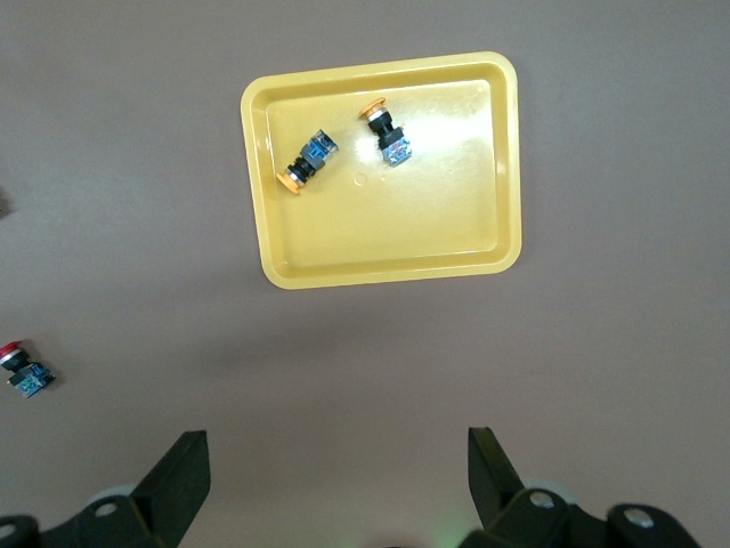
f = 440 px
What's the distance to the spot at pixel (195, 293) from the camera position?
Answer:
About 615 mm.
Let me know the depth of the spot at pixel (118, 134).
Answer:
About 577 mm.
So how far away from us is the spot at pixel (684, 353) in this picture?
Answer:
About 589 mm.
